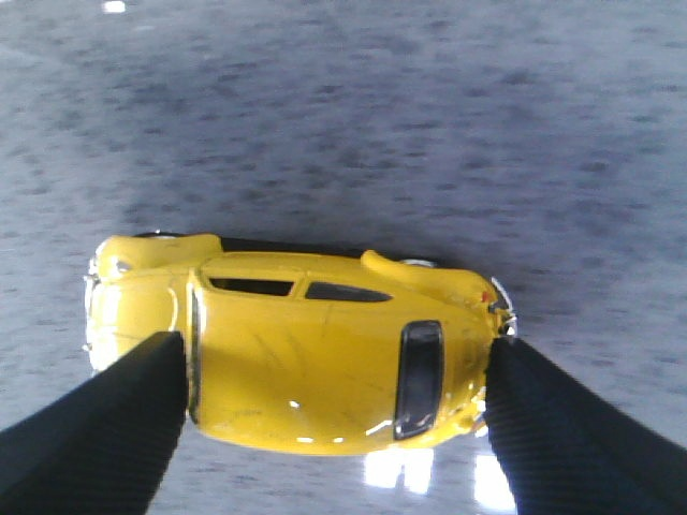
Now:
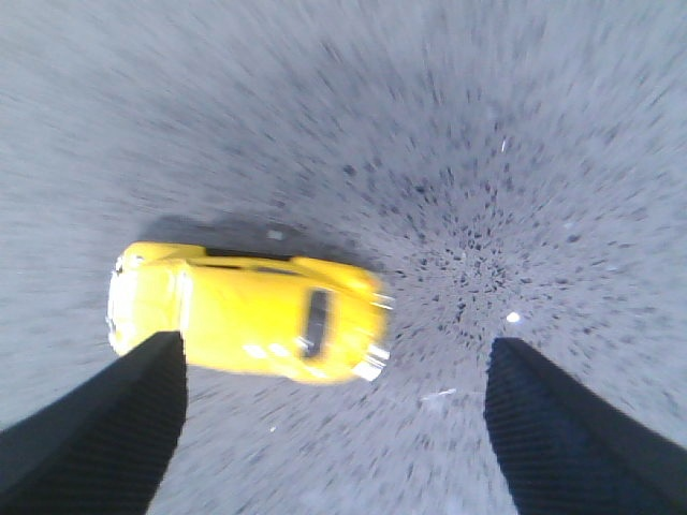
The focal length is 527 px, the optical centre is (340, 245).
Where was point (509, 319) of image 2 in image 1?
out of view
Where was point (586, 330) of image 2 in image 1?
out of view
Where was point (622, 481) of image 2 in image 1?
on the gripper
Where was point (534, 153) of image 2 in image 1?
out of view
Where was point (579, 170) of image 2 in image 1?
out of view
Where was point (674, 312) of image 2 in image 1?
out of view
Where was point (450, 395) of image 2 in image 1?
out of view
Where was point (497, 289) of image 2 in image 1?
out of view
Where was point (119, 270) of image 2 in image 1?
moved
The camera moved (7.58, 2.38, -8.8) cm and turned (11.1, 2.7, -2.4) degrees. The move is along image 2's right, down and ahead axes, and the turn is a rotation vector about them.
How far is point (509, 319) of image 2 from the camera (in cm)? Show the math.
Match in image 1: out of view, so can't triangulate
Estimated depth ~ 20.6 cm
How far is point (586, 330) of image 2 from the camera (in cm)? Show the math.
Match in image 1: out of view, so can't triangulate
Estimated depth ~ 20.2 cm
